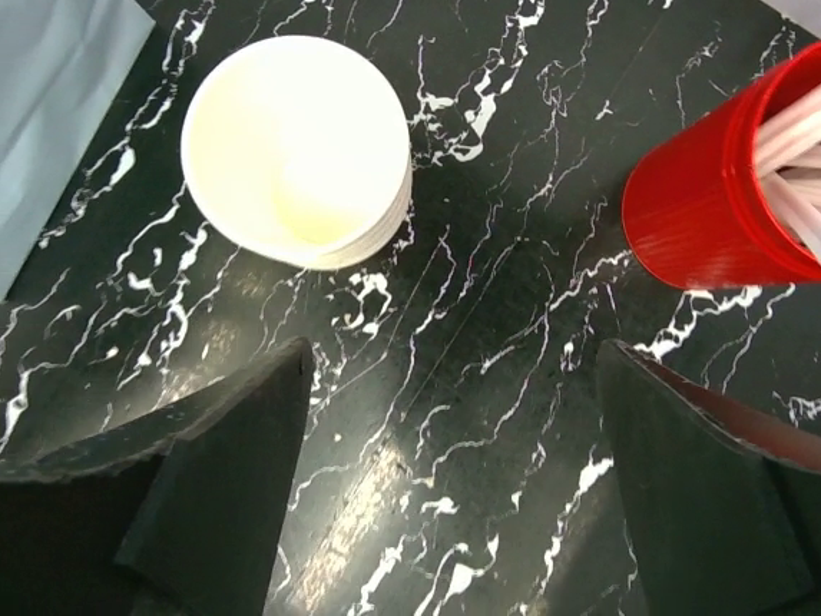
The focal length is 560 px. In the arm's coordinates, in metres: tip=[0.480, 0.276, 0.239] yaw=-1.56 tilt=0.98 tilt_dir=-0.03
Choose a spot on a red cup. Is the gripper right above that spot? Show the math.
Red cup: pixel (701, 225)
Where the gripper would land: (439, 343)
Gap right in the picture ≈ 0.131 m
Gap up in the picture ≈ 0.059 m
Picture right, in the arm's axes = (cos(yaw), sin(yaw)) = (cos(-1.56), sin(-1.56)) = (0.011, -1.000)
Picture up, in the arm's axes = (-sin(yaw), cos(yaw)) = (1.000, 0.011)
Move = gap right * picture right + gap up * picture up = 0.131 * (0.011, -1.000) + 0.059 * (1.000, 0.011) = (0.060, -0.130) m
New position = tip + move = (0.480, 0.276) + (0.060, -0.130) = (0.540, 0.146) m
Distance to move = sqrt(0.060^2 + (-0.130)^2) = 0.143 m
Lined up (within 0.02 m)? 0.143 >= 0.02, so no
